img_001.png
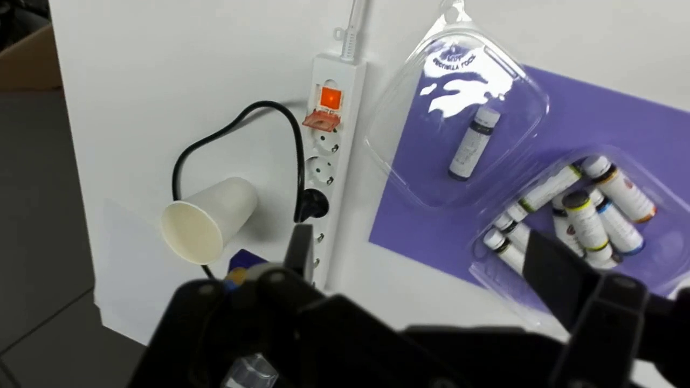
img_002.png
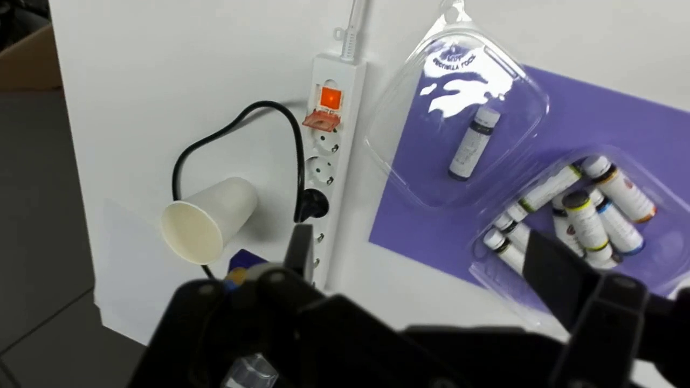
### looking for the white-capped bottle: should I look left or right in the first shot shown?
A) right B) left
A) right

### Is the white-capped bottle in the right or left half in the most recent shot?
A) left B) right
B) right

